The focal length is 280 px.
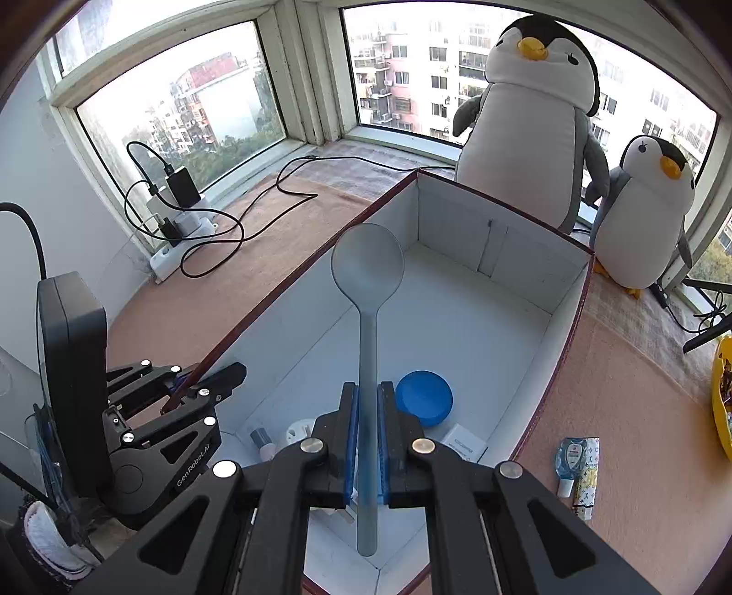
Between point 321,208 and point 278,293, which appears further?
point 321,208

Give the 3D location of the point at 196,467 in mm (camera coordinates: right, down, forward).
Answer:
(-89, 77, 111)

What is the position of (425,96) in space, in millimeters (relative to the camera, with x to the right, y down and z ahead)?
(103, -396, 383)

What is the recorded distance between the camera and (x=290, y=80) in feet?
1.281

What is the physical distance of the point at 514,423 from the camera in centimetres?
16.2

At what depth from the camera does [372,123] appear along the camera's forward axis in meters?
0.496

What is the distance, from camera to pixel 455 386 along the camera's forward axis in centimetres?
24.0

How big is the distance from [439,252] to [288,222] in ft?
0.720

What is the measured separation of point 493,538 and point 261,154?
643 millimetres

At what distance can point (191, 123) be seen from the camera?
341 millimetres

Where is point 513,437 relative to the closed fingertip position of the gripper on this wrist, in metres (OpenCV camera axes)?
(0.084, 0.033, 0.010)

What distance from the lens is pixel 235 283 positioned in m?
0.336

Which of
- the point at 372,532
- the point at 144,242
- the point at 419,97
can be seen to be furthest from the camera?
the point at 419,97

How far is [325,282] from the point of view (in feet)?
0.764

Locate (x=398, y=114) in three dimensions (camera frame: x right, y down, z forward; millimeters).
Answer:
(61, -398, 446)

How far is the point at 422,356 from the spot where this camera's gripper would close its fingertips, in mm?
139

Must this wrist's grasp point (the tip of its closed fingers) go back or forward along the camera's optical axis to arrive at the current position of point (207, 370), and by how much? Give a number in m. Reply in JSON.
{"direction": "forward", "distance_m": 0.041}

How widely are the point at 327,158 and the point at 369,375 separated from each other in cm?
46.6

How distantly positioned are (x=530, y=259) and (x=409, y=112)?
394mm

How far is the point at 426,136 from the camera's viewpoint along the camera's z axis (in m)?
0.450

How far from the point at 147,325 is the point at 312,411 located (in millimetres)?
293

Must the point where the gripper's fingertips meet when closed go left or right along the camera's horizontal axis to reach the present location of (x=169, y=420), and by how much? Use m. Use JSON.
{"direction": "left", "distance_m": 0.114}

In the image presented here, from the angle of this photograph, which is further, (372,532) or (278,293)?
(278,293)

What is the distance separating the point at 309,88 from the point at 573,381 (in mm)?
637

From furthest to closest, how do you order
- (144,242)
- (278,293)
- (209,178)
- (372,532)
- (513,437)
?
(209,178) > (144,242) > (278,293) > (513,437) > (372,532)

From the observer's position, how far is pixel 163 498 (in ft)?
0.266

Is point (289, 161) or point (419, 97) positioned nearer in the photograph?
point (419, 97)
